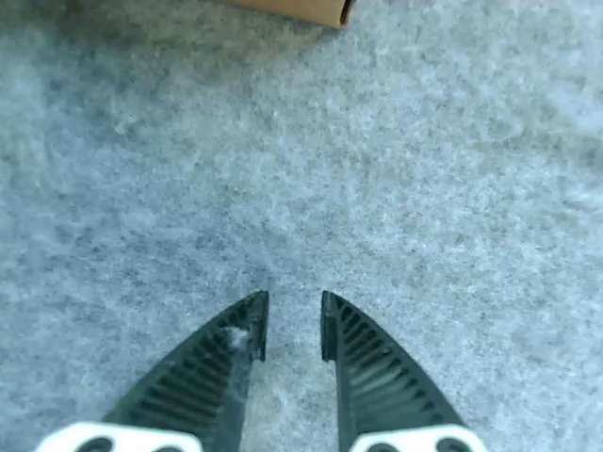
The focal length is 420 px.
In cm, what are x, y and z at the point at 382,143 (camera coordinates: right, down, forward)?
(2.3, -2.7, 13.8)

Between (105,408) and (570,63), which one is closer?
(105,408)

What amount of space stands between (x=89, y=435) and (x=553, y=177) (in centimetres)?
14.8

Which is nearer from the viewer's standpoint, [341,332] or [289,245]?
[341,332]

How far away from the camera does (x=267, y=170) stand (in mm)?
134

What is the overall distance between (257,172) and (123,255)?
0.154ft

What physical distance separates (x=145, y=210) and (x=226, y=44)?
0.193 feet

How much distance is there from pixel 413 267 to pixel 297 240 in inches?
1.50

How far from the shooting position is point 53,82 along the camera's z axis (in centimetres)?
13.0

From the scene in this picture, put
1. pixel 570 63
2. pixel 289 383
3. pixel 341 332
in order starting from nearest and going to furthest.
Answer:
pixel 341 332 < pixel 289 383 < pixel 570 63

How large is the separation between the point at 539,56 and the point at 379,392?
12.9 cm

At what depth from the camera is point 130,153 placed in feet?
0.427

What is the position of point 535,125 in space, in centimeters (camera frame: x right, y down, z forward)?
(7.6, -3.4, 14.5)

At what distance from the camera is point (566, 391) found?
0.447ft

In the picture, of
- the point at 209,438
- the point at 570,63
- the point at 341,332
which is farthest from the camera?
the point at 570,63

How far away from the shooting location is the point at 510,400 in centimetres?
13.4

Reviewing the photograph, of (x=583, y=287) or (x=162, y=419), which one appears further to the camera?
(x=583, y=287)

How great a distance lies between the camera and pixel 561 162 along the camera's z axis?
0.473 ft

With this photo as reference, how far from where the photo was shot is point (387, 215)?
0.136 meters

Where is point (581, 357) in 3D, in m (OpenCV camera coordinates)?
(0.087, 0.043, 0.138)

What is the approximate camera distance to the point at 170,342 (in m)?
0.126

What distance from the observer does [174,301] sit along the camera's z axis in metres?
0.127

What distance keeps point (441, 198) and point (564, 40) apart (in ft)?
0.244
